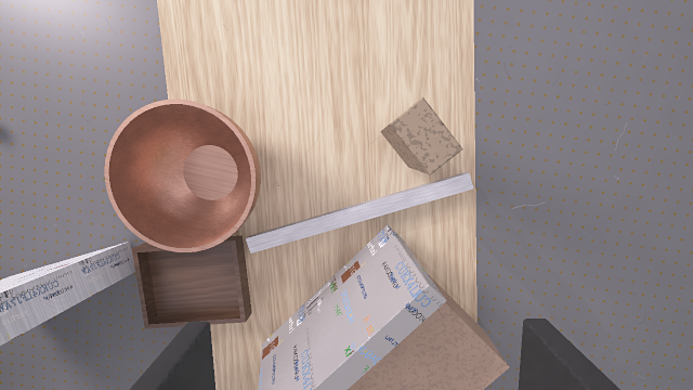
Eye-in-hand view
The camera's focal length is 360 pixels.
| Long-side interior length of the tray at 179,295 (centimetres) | 6.8cm |
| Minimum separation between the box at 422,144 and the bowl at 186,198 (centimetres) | 7.9cm |
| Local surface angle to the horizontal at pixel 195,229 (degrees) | 61 degrees |
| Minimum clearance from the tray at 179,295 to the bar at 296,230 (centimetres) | 0.5cm |
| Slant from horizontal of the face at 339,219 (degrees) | 0 degrees |
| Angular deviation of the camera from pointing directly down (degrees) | 7 degrees |
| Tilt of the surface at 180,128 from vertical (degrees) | 38 degrees |
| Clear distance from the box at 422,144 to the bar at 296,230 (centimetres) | 1.5cm |
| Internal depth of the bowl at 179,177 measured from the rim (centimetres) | 4.5cm |
